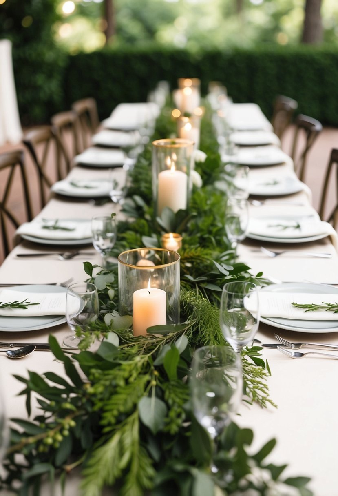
Input: How far into the scene is the white dinner plate located at (287, 239), counting from the camera?
[A] 7.6 feet
[B] 16.4 feet
Output: A
Input: Please report the distance between the lens and the folded white napkin located at (288, 226).
[A] 3.8 feet
[B] 0.9 feet
[C] 7.9 feet
[D] 1.8 feet
Output: C
Input: please estimate depth for pixel (327, 345)
[A] 1.2 feet
[B] 2.0 feet
[C] 5.8 feet
[D] 3.4 feet
Output: C
